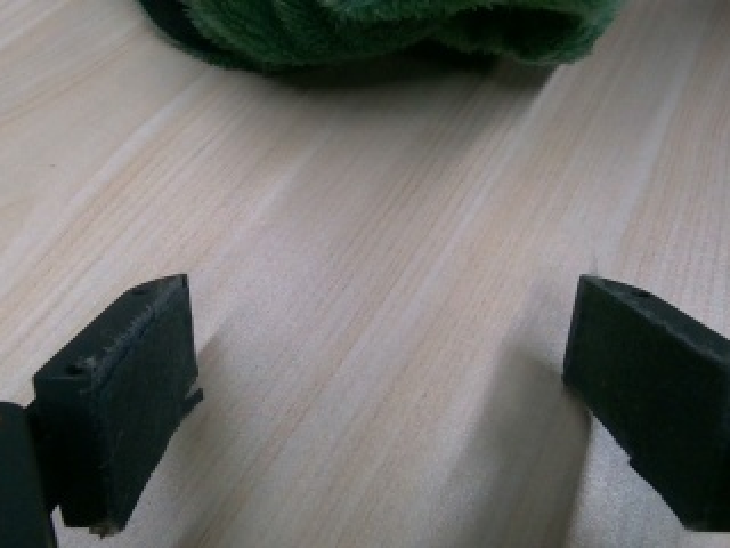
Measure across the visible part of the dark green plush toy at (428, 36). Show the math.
Physical size ≈ 11.9 cm
Edge pixels: (172, 36), (596, 36)
Apparent size = 596 − 172 = 424 px
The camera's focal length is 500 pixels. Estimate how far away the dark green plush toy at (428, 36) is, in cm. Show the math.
Distance from the camera = focal length × physical size / apparent size = 500 × 11.9 / 424 = 14.0 cm
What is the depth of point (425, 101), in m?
0.14
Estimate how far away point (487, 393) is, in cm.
10.2
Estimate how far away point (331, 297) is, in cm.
11.2
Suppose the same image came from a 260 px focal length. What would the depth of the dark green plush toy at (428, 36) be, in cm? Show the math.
Distance from the camera = focal length × physical size / apparent size = 260 × 11.9 / 424 = 7.3 cm
